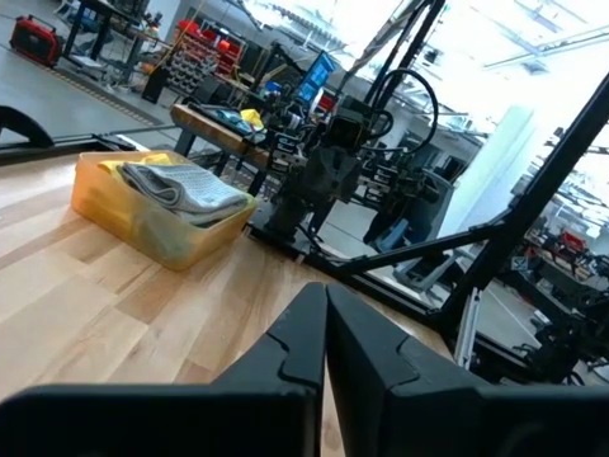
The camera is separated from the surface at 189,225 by 48.2 centimeters.
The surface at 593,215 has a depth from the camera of 457.4 centimeters.
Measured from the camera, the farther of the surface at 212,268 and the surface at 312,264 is the surface at 312,264.
